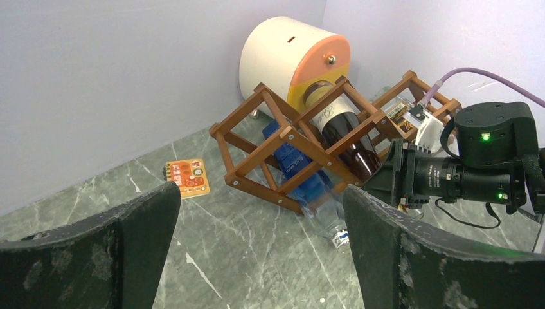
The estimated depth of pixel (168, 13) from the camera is 20 in.
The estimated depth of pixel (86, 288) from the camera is 3 in.
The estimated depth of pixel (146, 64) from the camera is 21 in.
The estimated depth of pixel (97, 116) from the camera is 21 in.
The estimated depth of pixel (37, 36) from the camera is 16 in.
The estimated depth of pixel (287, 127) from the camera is 15 in.
